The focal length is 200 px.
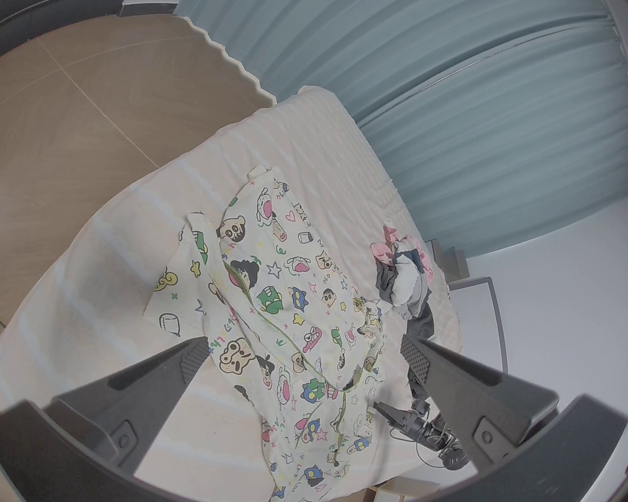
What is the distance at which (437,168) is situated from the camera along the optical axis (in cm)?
128.3

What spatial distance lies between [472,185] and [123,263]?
1.904m

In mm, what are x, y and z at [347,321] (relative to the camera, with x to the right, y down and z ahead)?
(75, 160, 440)

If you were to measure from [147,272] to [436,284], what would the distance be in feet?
5.315

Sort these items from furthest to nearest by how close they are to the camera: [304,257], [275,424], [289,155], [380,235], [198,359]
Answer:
[380,235] > [289,155] > [304,257] > [275,424] > [198,359]

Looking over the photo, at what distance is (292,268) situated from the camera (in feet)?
1.223

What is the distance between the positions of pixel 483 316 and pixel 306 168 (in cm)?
186.0

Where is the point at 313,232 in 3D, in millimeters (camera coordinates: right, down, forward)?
(-2, -42, 448)

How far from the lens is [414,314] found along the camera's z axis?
70.7 centimetres

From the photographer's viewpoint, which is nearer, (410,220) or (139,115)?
(139,115)

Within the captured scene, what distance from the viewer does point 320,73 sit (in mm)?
1018

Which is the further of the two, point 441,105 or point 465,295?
point 465,295

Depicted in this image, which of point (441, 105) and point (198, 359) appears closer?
point (198, 359)

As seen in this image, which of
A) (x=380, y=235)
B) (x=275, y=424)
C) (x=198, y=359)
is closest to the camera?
(x=198, y=359)

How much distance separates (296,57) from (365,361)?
1.614m

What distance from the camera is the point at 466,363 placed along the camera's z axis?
0.181ft

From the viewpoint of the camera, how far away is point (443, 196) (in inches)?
56.99

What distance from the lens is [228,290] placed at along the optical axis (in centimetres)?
24.9

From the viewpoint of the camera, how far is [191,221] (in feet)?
0.784

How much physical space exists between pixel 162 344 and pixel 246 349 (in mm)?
104

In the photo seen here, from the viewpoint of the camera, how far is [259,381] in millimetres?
248

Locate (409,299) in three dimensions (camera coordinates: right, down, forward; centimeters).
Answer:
(31.8, 16.4, 63.2)

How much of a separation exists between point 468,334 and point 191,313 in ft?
6.325
